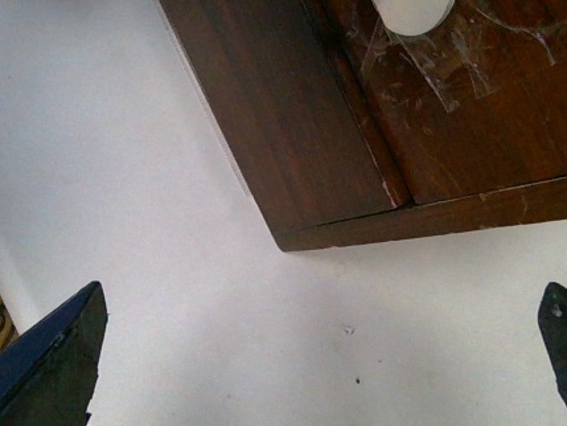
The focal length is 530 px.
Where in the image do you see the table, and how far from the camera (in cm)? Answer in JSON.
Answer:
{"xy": [113, 119], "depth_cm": 26.9}

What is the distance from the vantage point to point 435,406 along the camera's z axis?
13.79 inches

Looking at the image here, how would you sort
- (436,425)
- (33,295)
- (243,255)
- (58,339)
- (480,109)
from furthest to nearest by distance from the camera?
(436,425), (243,255), (33,295), (480,109), (58,339)

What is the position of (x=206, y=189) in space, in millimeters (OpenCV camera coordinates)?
(-42, -13, 289)

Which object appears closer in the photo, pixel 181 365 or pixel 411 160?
pixel 411 160

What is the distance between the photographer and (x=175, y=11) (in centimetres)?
27.5

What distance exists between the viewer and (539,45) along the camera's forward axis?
132mm

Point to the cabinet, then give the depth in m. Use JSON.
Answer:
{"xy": [349, 232], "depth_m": 0.236}

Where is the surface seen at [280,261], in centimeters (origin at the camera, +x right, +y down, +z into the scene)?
(-0.2, 2.7, 30.7)

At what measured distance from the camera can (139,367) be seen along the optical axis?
0.855ft

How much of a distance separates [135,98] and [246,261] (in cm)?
10.7

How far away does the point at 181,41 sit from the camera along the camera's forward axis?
0.284 m

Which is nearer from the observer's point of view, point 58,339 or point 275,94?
point 58,339

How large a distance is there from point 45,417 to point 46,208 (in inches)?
7.47

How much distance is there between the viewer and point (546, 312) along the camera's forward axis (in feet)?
0.337

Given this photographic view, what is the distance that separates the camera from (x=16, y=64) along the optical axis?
0.818 feet

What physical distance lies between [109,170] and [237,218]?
7.4 centimetres

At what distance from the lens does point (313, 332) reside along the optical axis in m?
0.311

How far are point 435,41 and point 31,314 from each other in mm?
207
